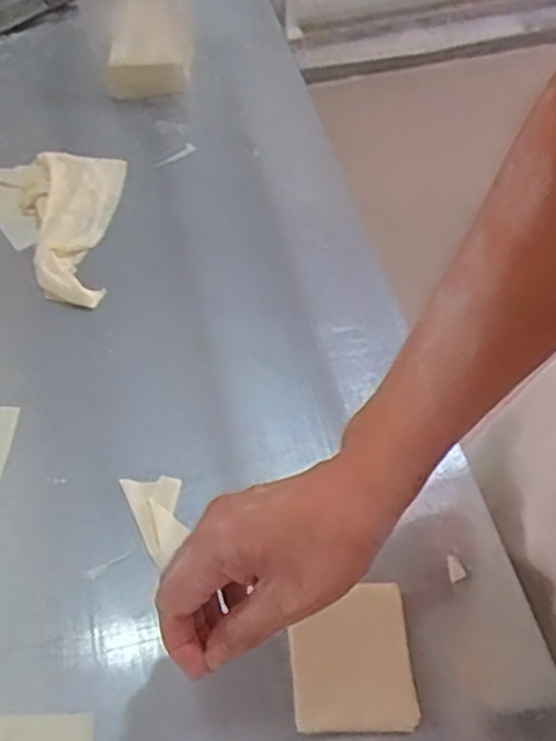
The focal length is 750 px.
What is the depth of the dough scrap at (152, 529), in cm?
59.3
